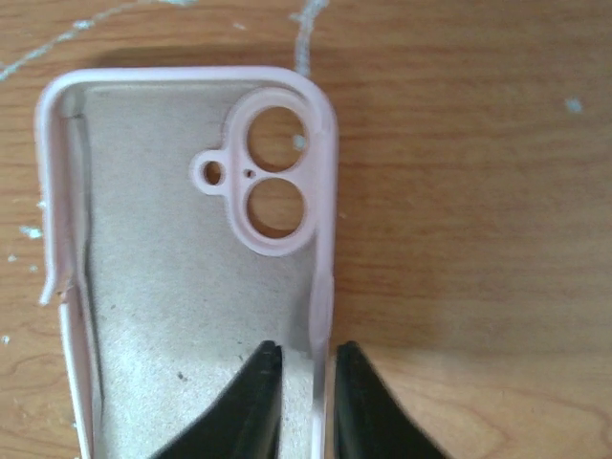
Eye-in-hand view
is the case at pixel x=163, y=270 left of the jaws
yes

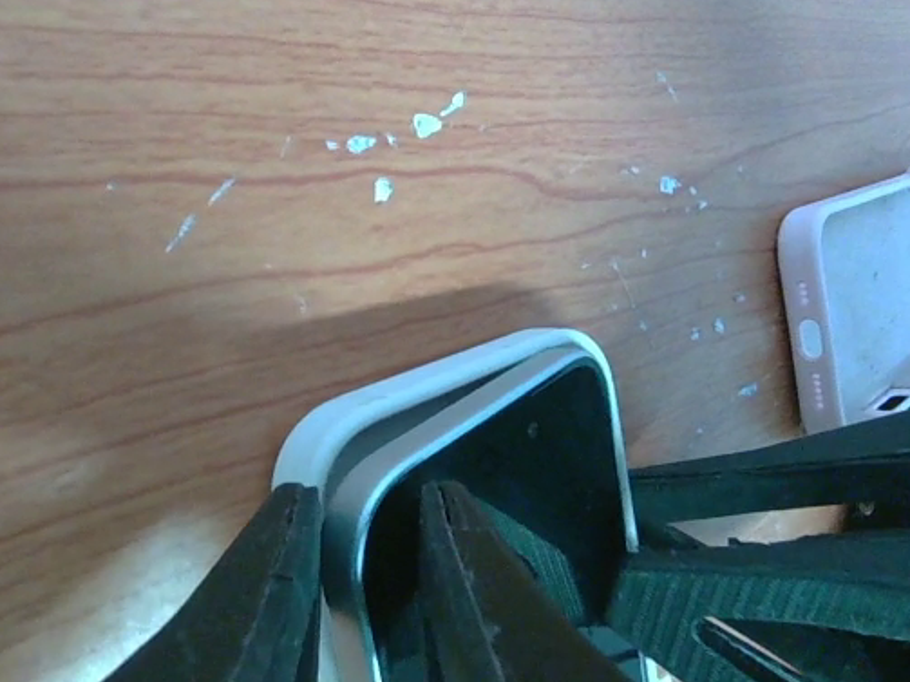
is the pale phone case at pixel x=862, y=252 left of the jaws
no

